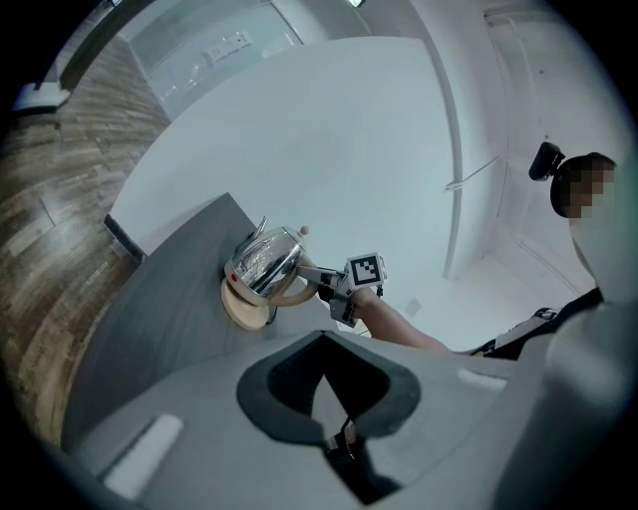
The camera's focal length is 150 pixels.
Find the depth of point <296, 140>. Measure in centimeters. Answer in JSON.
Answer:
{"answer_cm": 54.1}
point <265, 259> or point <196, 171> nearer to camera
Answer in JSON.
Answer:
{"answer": "point <265, 259>"}
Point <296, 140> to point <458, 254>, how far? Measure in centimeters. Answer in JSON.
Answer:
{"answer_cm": 185.1}
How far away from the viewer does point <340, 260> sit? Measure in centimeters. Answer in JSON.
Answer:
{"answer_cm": 95.9}
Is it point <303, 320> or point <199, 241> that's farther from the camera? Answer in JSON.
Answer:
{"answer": "point <303, 320>"}
